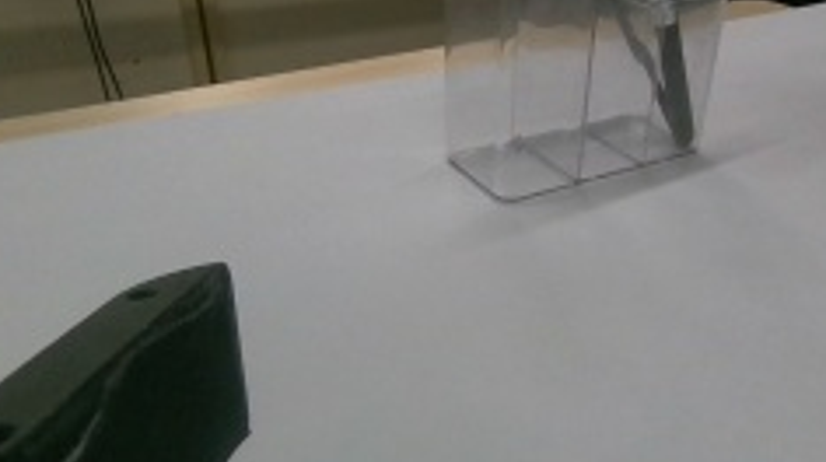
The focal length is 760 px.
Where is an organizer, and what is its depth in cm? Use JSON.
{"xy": [579, 61], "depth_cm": 33.0}
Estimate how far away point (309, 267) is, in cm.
29.9
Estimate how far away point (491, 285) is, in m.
0.294
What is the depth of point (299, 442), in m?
0.223
